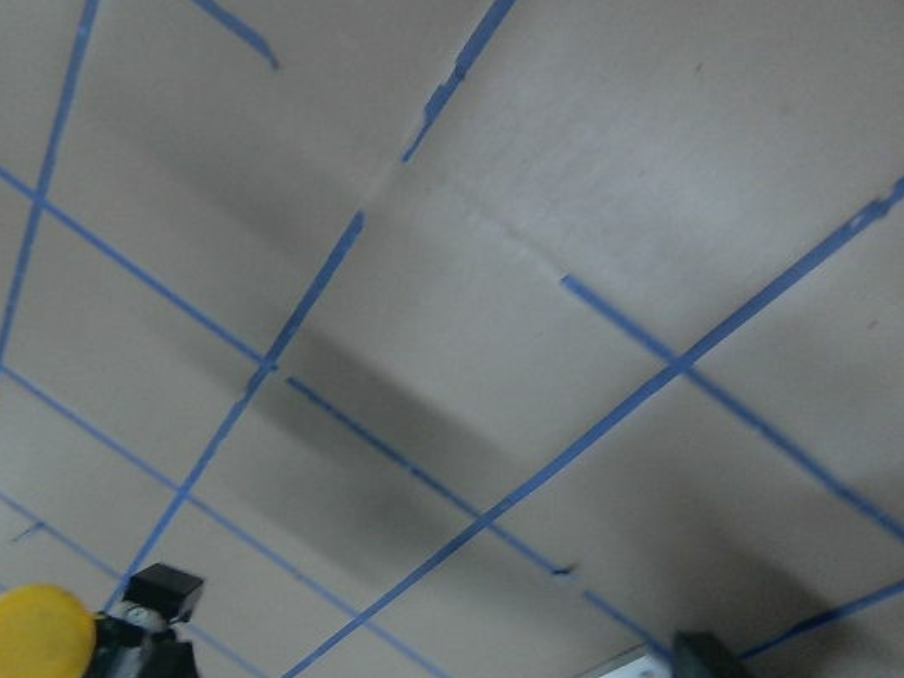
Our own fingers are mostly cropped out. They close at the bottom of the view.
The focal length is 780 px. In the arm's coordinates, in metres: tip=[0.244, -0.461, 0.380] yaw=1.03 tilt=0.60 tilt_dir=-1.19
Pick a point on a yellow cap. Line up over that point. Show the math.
Yellow cap: pixel (27, 651)
Spot straight below the gripper: (635, 145)
Offset right in the picture ≈ -0.203 m
Offset up in the picture ≈ -0.155 m
Picture right, in the arm's axes = (cos(yaw), sin(yaw)) = (cos(1.03), sin(1.03)) = (0.515, 0.857)
Picture up, in the arm's axes = (-sin(yaw), cos(yaw)) = (-0.857, 0.515)
Move = offset right * picture right + offset up * picture up = -0.203 * (0.515, 0.857) + (-0.155) * (-0.857, 0.515) = (0.028, -0.254) m
New position = tip + move = (0.244, -0.461) + (0.028, -0.254) = (0.272, -0.715) m
Distance to move = sqrt(0.028^2 + (-0.254)^2) = 0.256 m
Lined up already (within 0.02 m)? 0.256 >= 0.02, so no
